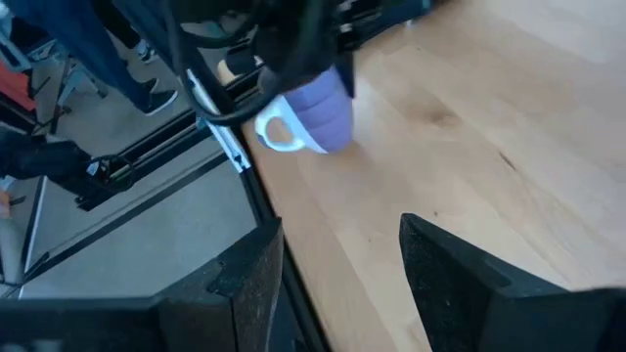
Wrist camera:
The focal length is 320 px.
In camera coordinates, point x=433, y=21 has a depth of 463 millimeters.
Looking through the camera, point x=147, y=99 is about 2249 millimeters away.
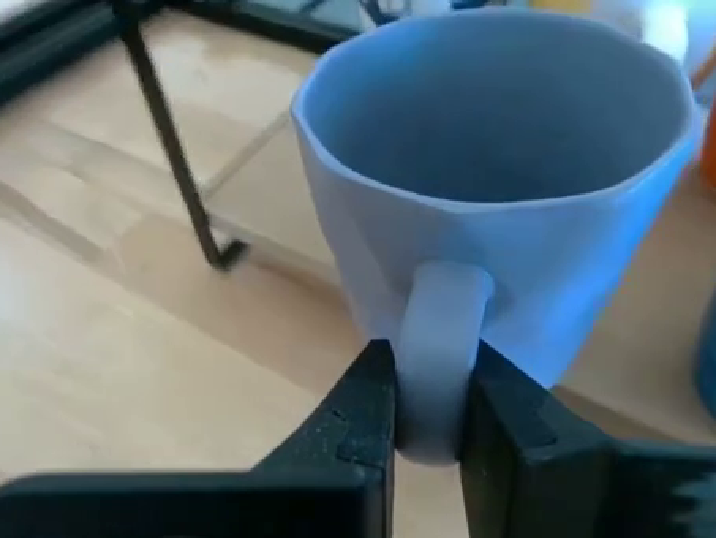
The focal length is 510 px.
In camera coordinates, point x=57, y=310 has a depth of 262 millimeters.
Looking through the camera, point x=448, y=344 is about 89 millimeters away.
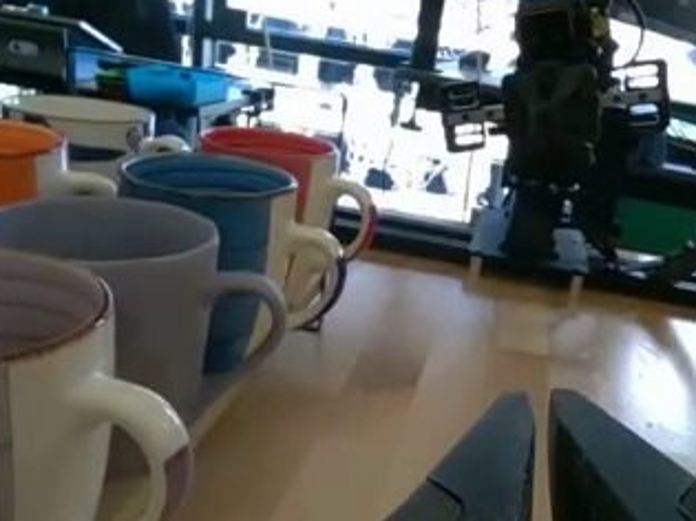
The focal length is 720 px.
In camera coordinates, point x=555, y=98 has a depth of 532 millimeters.
Looking through the camera, point x=683, y=301 is about 707 millimeters away.
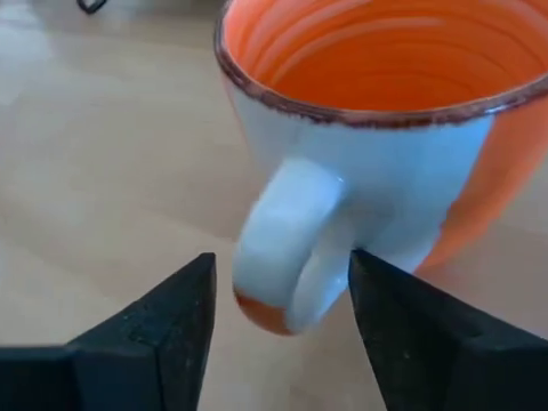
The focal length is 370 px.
In camera coordinates, point x=291, y=50 has a depth of 127 millimeters.
Looking through the camera, point x=469, y=335 is about 63 millimeters away.
